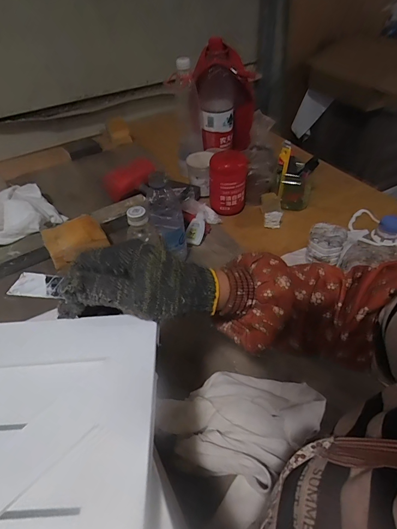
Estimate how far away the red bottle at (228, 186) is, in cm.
73.6
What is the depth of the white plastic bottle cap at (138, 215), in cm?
50.2
